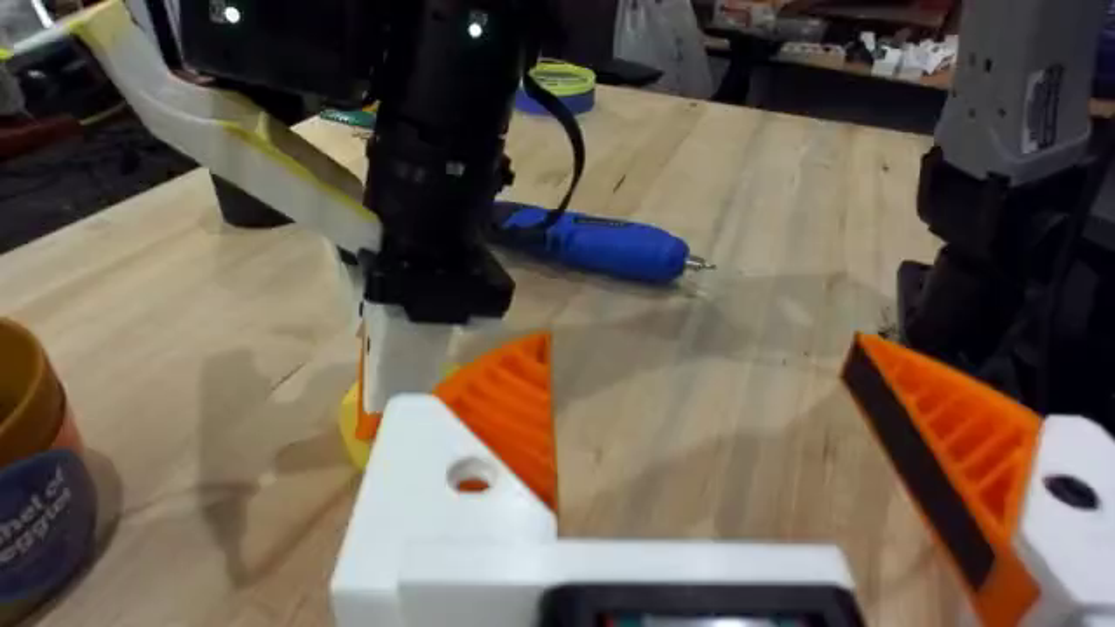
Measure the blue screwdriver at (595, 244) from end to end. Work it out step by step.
True span ≈ 19.5 cm
Opposite edges: (495, 228), (713, 264)
Span in pixels = √((713 − 495)² + (264 − 228)²) = 221 px
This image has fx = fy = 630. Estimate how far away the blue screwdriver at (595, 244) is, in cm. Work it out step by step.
Distance from the camera = focal length × true span / span in pixels = 630 × 19.5 / 221 = 55.6 cm
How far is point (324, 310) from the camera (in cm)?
48.8
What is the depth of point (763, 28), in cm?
178.0
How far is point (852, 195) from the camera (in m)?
0.69
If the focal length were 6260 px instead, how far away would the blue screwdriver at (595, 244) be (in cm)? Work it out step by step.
Distance from the camera = focal length × true span / span in pixels = 6260 × 19.5 / 221 = 552.4 cm
